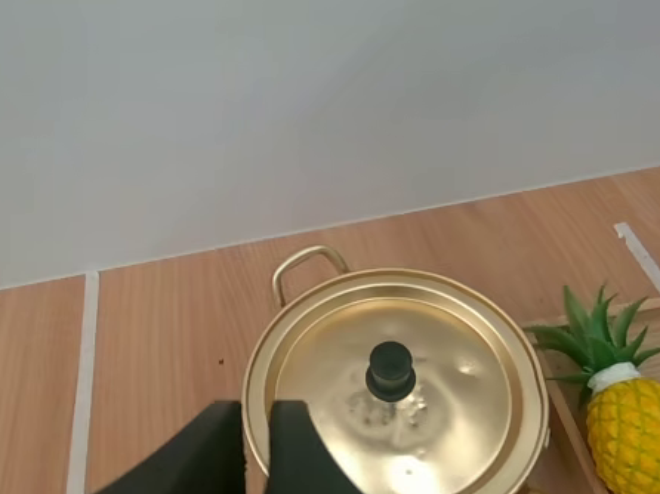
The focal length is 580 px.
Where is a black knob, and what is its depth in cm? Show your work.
Location: (392, 370)
Edges: (390, 340), (390, 403)
Span in the image = 403 - 340 = 63 px
Physical span ≈ 3.5 cm
Depth = focal length * physical span / span in the image = 580 * 3.5 / 63 = 32.2 cm
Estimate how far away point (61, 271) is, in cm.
49.0
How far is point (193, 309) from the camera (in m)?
0.46
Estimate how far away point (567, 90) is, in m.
0.43
